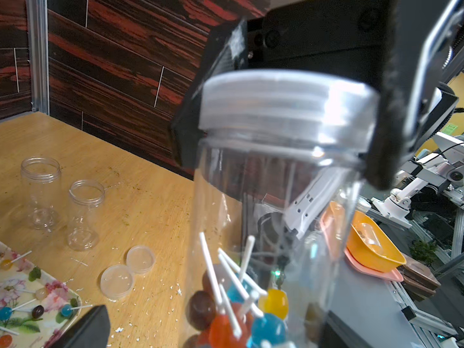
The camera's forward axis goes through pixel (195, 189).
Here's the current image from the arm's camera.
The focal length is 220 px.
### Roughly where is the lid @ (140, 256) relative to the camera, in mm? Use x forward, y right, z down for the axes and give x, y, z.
(432, -129, 117)

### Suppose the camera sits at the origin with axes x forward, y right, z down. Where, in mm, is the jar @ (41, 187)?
(351, -266, -11)

